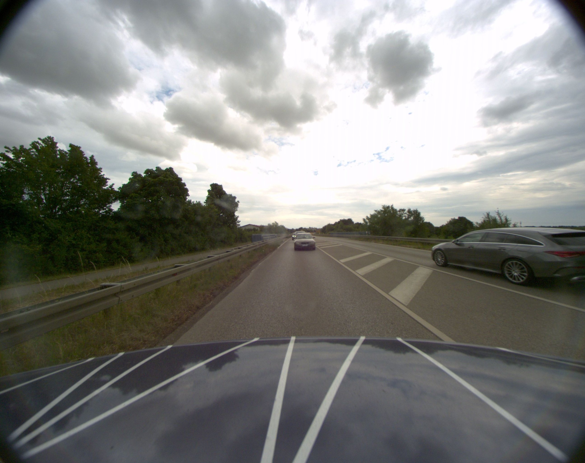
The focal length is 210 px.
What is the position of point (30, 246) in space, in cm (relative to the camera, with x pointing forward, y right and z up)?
(1013, -1299, -62)

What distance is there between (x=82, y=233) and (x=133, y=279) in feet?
21.2

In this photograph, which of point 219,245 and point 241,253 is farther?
point 219,245

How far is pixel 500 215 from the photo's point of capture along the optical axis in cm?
1382

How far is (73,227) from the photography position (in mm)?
12278

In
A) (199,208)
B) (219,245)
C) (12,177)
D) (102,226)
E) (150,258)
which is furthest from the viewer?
(219,245)

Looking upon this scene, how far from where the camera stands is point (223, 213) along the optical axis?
23916 millimetres

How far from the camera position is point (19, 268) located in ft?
31.3

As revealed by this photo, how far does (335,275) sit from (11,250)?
1470cm

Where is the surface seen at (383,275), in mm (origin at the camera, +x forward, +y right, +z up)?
(7285, 3183, -1482)

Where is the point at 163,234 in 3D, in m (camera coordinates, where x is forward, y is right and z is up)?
(16.58, -10.47, -0.03)

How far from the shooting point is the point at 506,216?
13.3 metres

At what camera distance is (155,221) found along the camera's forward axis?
1876 cm

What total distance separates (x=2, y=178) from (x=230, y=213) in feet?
50.3

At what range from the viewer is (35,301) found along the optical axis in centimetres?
700

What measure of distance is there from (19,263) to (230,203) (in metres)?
16.0

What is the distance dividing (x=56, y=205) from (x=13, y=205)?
9.63ft

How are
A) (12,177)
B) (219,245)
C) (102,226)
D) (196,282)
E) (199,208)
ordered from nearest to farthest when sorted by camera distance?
(196,282) < (12,177) < (102,226) < (199,208) < (219,245)

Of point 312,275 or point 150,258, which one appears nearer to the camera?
point 312,275

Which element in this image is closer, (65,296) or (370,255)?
(65,296)

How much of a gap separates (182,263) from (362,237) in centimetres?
2315

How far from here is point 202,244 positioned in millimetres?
19149

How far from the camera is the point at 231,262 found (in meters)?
9.53
